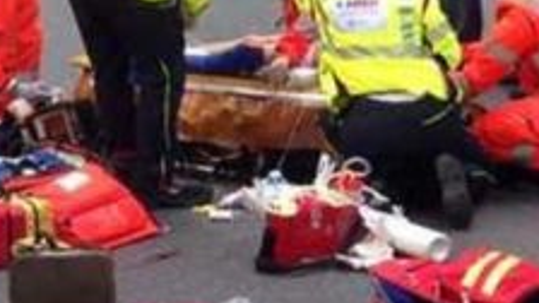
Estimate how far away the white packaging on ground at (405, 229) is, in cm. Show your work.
Edge pixels: (359, 209), (448, 255)
Actual size ≈ 36.0 cm
Size in the image = √((448 − 359)² + (255 − 209)²) = 100 px
Focal length ≈ 2010 px
Depth = focal length × actual size / size in the image = 2010 × 36.0 / 100 = 723.6 cm
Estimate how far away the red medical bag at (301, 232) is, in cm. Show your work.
Edge pixels: (260, 240), (361, 220)
Actual size ≈ 37.3 cm
Size in the image = √((361 − 260)² + (240 − 220)²) = 103 px
Depth = focal length × actual size / size in the image = 2010 × 37.3 / 103 = 727.9 cm
